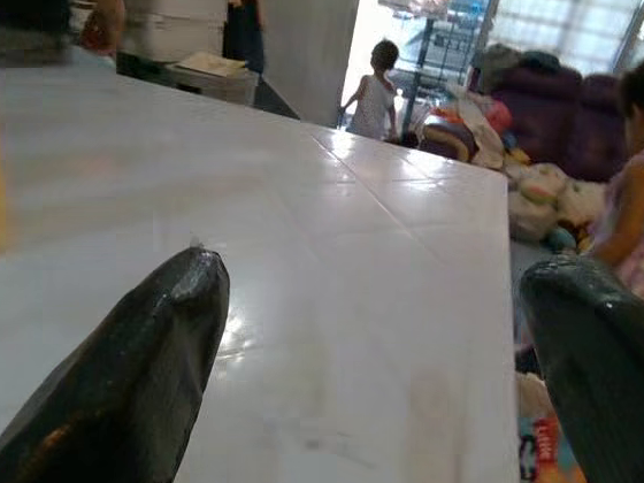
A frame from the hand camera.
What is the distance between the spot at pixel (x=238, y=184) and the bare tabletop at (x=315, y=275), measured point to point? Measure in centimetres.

About 17.5cm.

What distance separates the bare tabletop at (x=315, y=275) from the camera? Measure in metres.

About 0.327m.

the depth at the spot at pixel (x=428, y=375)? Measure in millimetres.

About 251mm.

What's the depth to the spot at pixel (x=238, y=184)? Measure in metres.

About 0.463m.

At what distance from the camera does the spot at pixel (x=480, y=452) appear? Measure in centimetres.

About 21.0cm.

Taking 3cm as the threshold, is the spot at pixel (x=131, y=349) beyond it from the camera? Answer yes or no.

Yes.

